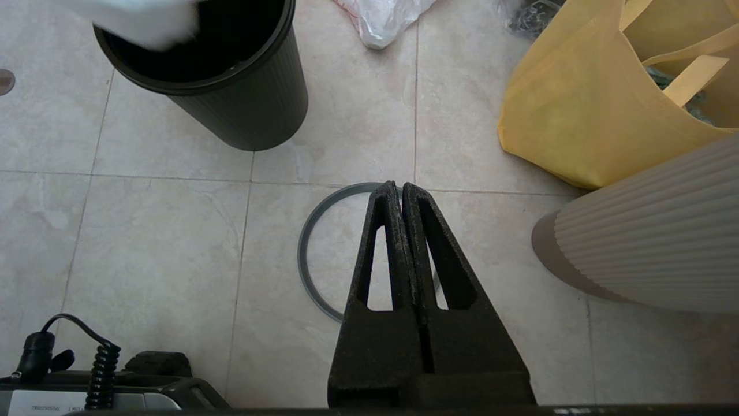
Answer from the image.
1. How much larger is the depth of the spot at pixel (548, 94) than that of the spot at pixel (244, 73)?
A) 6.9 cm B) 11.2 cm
B
